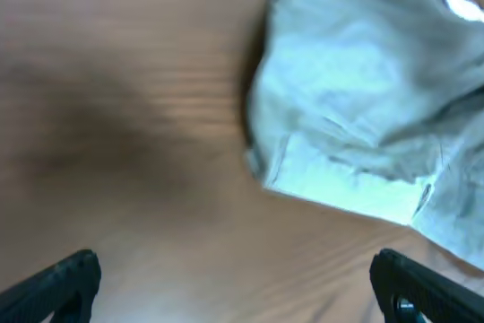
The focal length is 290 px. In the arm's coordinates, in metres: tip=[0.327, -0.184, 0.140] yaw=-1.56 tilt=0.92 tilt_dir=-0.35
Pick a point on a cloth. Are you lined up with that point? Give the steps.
Cloth: at (384, 97)
Spot straight below the gripper: (150, 271)
Gap right in the image ~ 0.251 m
Gap up in the image ~ 0.206 m
Image right, in the arm's axes = (cos(yaw), sin(yaw)) = (cos(-1.56), sin(-1.56)) = (0.011, -1.000)
Image up, in the arm's axes = (-sin(yaw), cos(yaw)) = (1.000, 0.011)
Move = gap right * image right + gap up * image up = 0.251 * (0.011, -1.000) + 0.206 * (1.000, 0.011) = (0.209, -0.249) m
Goal = tip + move = (0.327, -0.184) + (0.209, -0.249) = (0.536, -0.433) m
Distance to move = sqrt(0.209**2 + (-0.249)**2) = 0.325 m
Lined up (within 0.02 m)? 0.325 >= 0.02, so no
